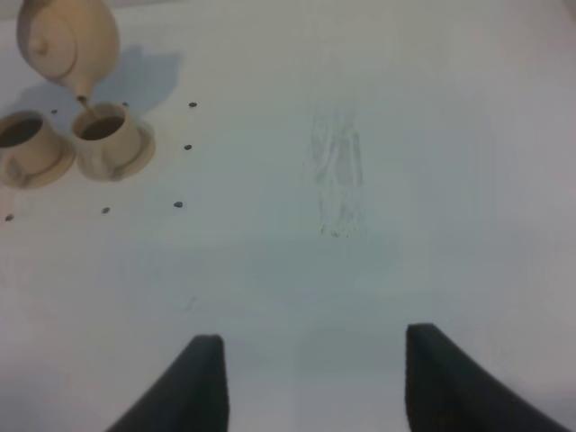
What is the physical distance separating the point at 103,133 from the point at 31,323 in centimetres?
18.4

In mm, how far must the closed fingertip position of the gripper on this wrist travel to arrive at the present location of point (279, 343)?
264

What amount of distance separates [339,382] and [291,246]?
0.119m

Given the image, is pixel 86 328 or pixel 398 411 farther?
pixel 86 328

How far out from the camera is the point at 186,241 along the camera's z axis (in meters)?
0.445

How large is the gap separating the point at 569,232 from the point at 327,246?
182 mm

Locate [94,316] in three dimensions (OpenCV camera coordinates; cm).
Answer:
(-14.4, 7.2, 40.9)

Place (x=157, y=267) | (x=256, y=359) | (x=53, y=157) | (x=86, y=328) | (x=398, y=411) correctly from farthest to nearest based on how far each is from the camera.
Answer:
(x=53, y=157)
(x=157, y=267)
(x=86, y=328)
(x=256, y=359)
(x=398, y=411)

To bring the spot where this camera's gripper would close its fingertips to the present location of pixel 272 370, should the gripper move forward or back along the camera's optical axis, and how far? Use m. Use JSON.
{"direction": "forward", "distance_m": 0.246}

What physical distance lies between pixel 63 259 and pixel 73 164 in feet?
0.364

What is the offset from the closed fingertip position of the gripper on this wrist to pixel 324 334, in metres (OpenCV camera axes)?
(0.022, 0.049, 0.259)

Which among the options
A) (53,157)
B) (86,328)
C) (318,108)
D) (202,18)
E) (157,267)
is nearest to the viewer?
(86,328)

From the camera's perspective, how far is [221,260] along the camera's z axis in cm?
42.9

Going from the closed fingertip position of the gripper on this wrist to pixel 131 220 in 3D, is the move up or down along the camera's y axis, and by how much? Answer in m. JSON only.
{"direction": "up", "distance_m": 0.030}

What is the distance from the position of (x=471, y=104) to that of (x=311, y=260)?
230 mm

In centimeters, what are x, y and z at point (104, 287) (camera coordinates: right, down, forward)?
(-14.1, 5.3, 42.5)

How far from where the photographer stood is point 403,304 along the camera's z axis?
38.8cm

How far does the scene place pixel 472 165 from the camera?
46.7 centimetres

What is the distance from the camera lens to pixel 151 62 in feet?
2.022

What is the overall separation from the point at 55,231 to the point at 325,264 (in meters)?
0.234

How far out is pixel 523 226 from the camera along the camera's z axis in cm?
42.1

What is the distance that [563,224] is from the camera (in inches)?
16.48

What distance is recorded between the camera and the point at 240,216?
45.7cm

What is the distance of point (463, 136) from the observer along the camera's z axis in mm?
491

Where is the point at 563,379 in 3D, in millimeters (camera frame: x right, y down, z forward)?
(49, 28, 97)

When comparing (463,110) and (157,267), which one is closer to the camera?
(157,267)

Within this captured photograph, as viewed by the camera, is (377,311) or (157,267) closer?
(377,311)
